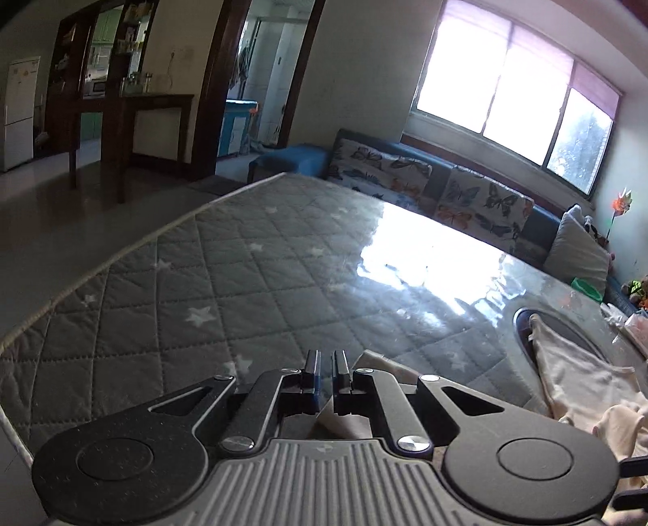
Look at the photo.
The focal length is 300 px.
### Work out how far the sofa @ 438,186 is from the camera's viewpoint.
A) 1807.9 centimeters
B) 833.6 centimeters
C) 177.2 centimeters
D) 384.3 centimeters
C) 177.2 centimeters

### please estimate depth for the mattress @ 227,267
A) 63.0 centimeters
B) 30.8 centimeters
B) 30.8 centimeters

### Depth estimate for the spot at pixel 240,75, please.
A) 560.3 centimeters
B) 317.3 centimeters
B) 317.3 centimeters

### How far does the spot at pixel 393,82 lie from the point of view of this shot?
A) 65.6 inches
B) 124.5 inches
A) 65.6 inches

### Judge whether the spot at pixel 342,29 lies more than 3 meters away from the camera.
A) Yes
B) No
B) No

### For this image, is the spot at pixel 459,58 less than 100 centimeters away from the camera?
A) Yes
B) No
B) No

